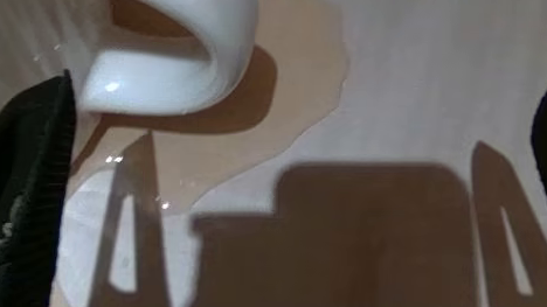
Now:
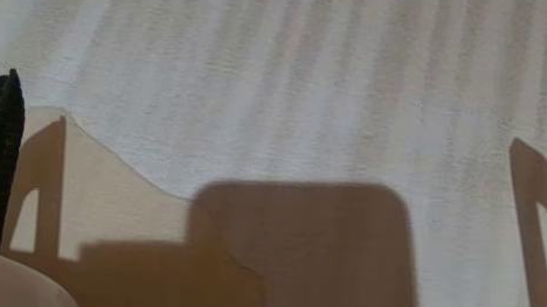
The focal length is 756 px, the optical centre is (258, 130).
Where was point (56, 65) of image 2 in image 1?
out of view
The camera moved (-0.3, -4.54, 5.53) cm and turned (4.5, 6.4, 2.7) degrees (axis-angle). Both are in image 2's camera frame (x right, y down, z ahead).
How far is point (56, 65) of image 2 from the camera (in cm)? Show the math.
Match in image 1: out of view, so can't triangulate
Depth by eye ≈ 16.5 cm
